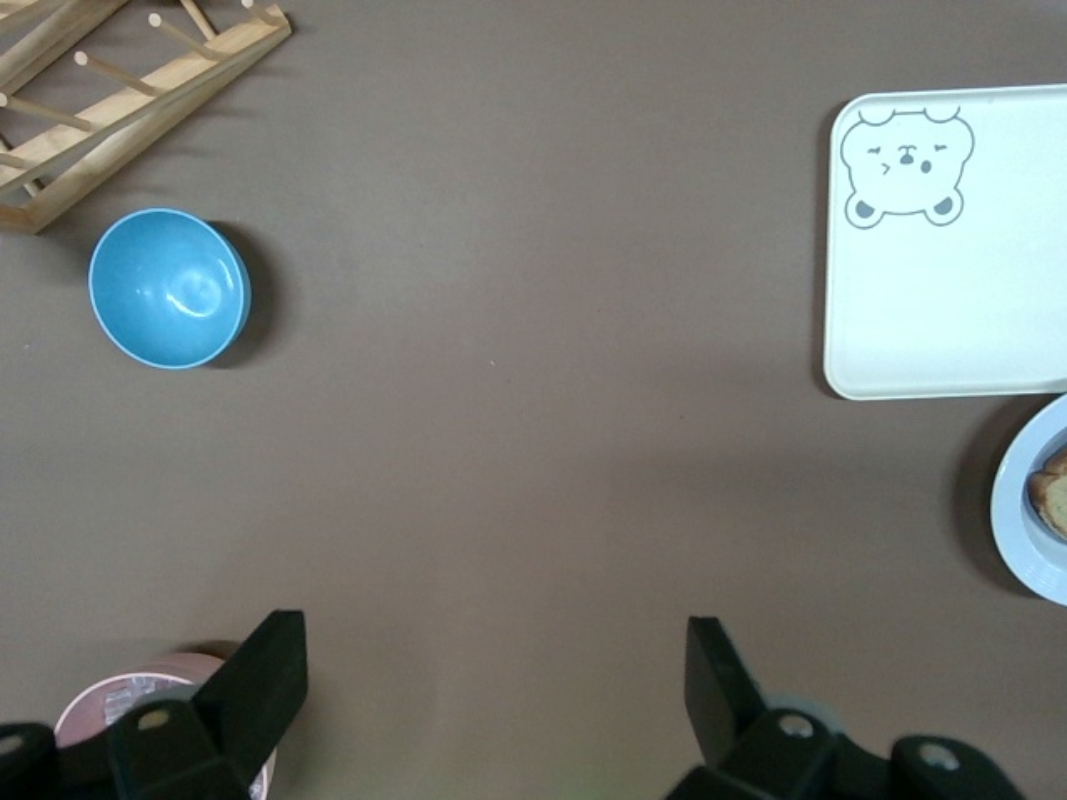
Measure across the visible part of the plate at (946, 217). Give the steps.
Physical size ≈ 26.7 cm
Edges: (945, 92), (945, 395)
Size in the image = 395 − 92 = 303 px
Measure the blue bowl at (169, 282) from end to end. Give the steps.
Physical size ≈ 13.3 cm
Edges: (113, 342), (219, 236)
Size in the image = √((219 − 113)² + (342 − 236)²) = 150 px
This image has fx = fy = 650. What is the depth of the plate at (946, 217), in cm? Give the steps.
Depth = focal length × physical size / size in the image = 650 × 26.7 / 303 = 57.3 cm
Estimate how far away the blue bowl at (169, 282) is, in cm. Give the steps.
Depth = focal length × physical size / size in the image = 650 × 13.3 / 150 = 57.6 cm
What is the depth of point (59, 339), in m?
0.611
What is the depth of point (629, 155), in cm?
57.3
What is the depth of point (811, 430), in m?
0.609
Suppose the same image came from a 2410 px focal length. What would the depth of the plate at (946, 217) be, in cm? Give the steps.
Depth = focal length × physical size / size in the image = 2410 × 26.7 / 303 = 212.4 cm
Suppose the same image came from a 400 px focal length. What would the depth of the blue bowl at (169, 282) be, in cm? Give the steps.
Depth = focal length × physical size / size in the image = 400 × 13.3 / 150 = 35.5 cm
